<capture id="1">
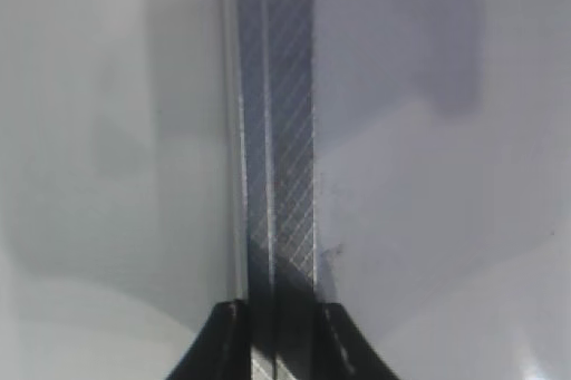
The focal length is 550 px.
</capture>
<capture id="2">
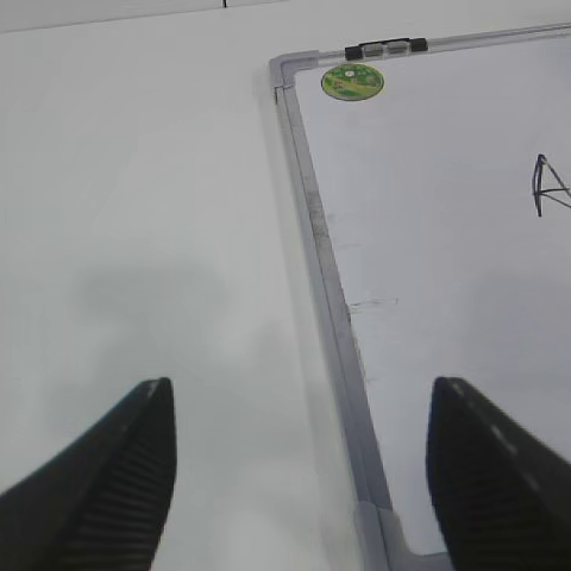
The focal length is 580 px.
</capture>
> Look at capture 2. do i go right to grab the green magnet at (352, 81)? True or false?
True.
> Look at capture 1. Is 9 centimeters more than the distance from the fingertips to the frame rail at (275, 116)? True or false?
True.
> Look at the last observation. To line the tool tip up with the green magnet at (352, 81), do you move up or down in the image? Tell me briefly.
Up in the wrist-cam view.
